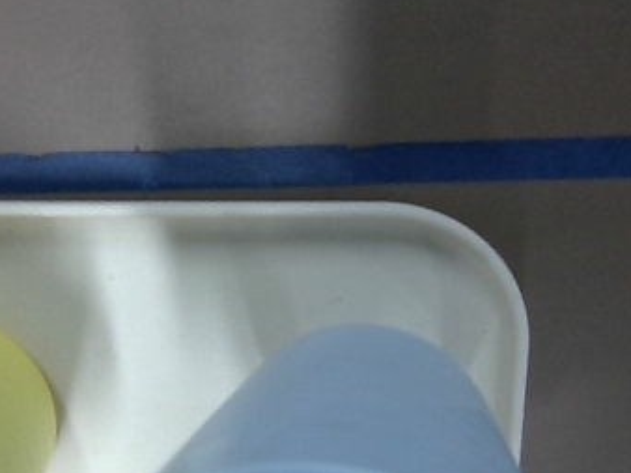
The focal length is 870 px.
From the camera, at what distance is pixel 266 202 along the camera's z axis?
208mm

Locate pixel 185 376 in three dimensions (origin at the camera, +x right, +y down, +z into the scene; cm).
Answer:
(-3.3, 3.6, 21.9)

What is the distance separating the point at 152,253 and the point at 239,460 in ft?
0.242

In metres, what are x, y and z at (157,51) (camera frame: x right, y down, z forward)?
(-0.036, -0.042, 0.201)

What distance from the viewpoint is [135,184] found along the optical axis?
0.209 meters

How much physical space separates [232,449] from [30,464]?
6.2cm

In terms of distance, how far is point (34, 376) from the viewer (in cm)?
21.6

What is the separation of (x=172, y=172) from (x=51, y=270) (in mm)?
39

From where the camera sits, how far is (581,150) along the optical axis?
20.3 cm

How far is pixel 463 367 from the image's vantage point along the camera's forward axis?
0.213 metres

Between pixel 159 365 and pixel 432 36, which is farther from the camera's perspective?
pixel 159 365

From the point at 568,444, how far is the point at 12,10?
173 mm

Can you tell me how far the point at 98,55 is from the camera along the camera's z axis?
0.201 metres

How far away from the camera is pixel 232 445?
0.539 ft

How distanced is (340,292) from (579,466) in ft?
0.261

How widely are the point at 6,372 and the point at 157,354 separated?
0.036 m

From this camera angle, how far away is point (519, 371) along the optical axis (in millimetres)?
209

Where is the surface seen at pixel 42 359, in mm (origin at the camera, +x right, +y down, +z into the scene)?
(-70, 31, 220)

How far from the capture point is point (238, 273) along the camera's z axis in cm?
21.1
